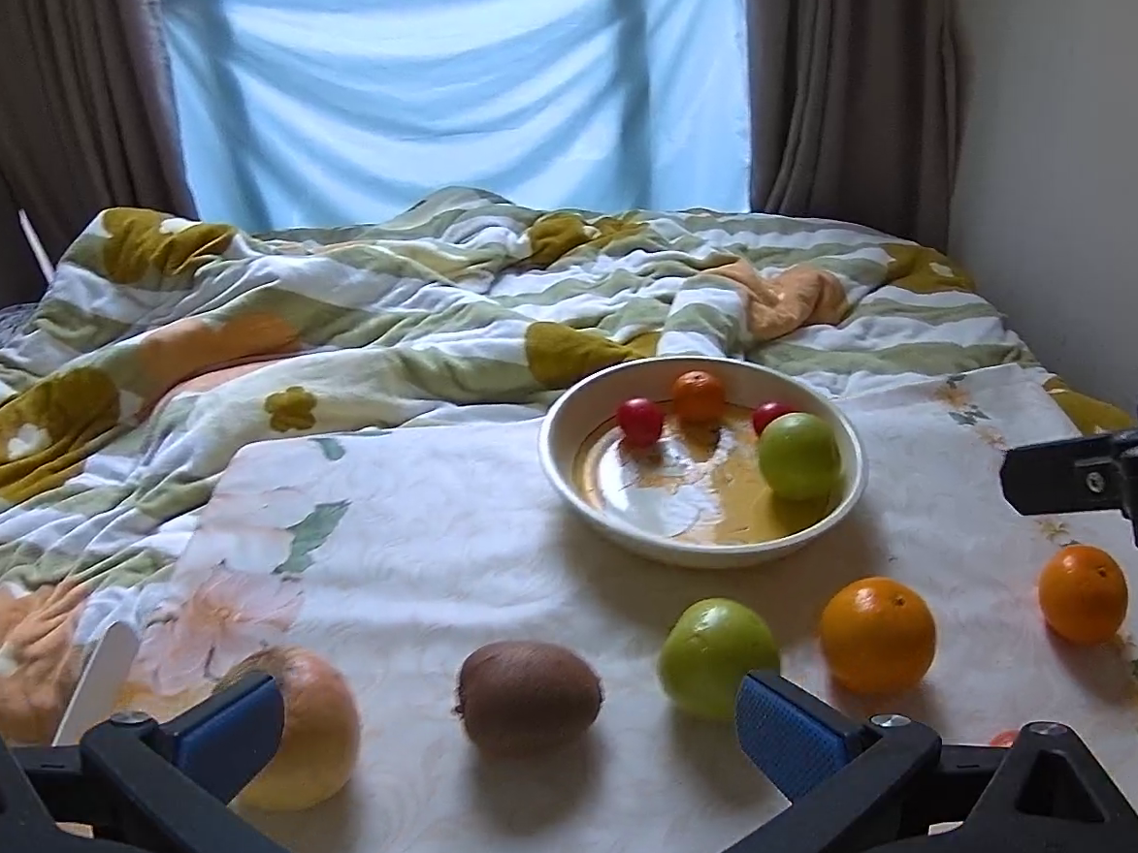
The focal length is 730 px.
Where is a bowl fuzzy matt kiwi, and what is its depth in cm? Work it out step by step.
Location: (529, 697)
Edges: (456, 700), (602, 700)
Span in the image = 602 - 456 = 146 px
Real span: about 6.2 cm
Depth = focal length * real span / span in the image = 730 * 6.2 / 146 = 31.0 cm
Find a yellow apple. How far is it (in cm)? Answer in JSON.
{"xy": [306, 740], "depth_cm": 26.3}
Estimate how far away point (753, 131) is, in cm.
131.1
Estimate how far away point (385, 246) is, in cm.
112.5
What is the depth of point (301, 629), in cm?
37.2
